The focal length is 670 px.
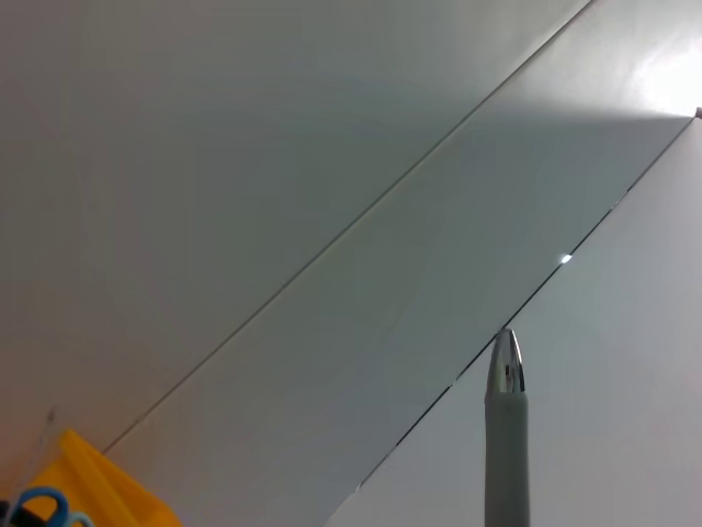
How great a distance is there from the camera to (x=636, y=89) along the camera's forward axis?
920mm

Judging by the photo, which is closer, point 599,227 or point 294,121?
point 294,121

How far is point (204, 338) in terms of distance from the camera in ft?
1.802

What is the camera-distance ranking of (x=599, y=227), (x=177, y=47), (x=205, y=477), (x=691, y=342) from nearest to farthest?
(x=177, y=47) < (x=205, y=477) < (x=691, y=342) < (x=599, y=227)

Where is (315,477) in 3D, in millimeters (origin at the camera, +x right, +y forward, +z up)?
(-33, 785, -247)

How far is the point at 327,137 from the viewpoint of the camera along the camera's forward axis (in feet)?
1.779

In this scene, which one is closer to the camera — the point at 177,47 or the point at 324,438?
the point at 177,47

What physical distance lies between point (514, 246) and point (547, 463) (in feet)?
0.904

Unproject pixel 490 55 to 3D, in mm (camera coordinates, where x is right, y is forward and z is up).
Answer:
(142, 648, 203)

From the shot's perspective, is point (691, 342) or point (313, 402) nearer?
point (313, 402)

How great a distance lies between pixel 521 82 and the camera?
0.707m

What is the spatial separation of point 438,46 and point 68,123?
330 millimetres

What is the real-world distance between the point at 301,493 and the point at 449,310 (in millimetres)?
280

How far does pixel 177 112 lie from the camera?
1.434 ft

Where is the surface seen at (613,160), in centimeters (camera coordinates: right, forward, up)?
(39.0, 97.2, 15.2)

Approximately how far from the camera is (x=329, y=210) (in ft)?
1.913

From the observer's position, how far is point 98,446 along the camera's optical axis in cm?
52.3

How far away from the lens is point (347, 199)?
0.593 m

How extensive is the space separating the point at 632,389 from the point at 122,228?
2.260 ft

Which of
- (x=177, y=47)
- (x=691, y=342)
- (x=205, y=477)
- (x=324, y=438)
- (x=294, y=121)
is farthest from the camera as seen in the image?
(x=691, y=342)

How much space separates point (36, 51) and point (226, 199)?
16.9 centimetres

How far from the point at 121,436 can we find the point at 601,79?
0.685 meters

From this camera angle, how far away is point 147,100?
1.375 feet
